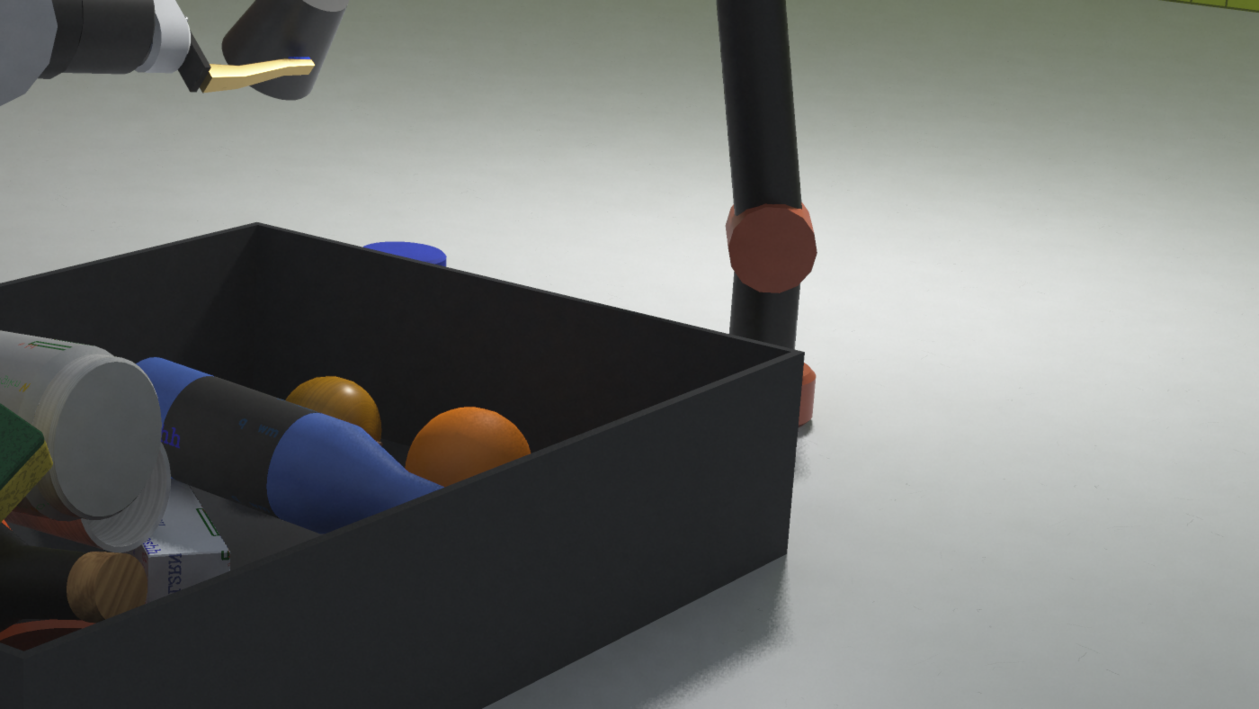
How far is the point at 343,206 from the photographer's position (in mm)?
2318

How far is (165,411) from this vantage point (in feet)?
4.83

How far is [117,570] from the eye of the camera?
1.15m

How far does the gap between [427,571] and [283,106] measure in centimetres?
149.8

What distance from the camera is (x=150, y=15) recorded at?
1.80 meters

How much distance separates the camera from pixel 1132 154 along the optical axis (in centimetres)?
276.4

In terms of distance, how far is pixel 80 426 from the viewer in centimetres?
126.8

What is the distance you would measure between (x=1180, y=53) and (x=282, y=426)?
217.3 centimetres

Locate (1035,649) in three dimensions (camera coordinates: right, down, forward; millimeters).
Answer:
(215, 156, 1457)

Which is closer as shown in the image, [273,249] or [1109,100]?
[273,249]

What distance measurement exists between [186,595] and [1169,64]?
2381 mm

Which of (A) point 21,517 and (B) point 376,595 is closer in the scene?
(B) point 376,595

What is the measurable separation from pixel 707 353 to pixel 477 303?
6.39 inches

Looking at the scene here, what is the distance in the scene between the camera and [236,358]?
1.75 metres

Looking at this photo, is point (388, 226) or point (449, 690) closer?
point (449, 690)

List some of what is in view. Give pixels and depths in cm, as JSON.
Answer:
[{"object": "bottle", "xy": [274, 453], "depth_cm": 143.4}]

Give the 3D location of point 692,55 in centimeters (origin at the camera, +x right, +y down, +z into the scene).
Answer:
(7.1, -34.1, 314.7)

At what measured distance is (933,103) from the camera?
9.700 ft
